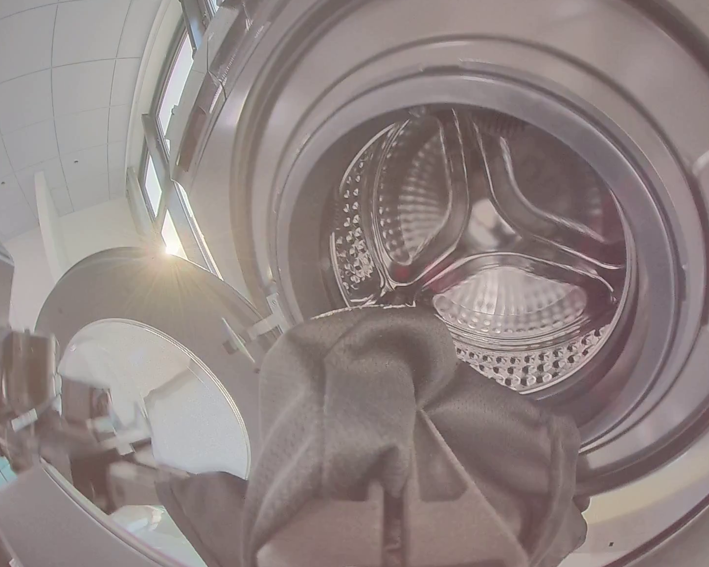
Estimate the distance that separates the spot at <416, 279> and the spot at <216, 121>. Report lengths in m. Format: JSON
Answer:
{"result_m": 0.435}
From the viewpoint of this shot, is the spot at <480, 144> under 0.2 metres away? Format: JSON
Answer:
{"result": false}
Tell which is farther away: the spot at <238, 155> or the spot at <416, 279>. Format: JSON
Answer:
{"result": "spot at <416, 279>"}
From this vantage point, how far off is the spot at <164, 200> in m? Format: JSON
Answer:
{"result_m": 2.572}
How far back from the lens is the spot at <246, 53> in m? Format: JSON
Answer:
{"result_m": 0.155}
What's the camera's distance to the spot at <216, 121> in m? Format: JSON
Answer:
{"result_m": 0.218}
